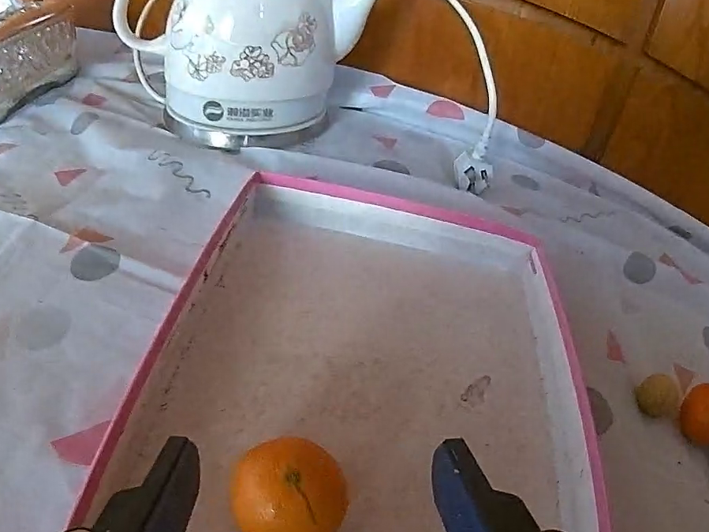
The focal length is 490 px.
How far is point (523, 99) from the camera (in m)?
0.436
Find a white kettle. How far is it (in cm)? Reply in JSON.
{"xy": [254, 39], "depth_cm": 31.7}
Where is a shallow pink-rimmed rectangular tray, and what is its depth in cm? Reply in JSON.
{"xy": [377, 327], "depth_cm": 24.9}
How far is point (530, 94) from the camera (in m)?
0.429
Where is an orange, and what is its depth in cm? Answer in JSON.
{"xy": [289, 492], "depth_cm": 14.6}
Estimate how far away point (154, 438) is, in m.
0.186
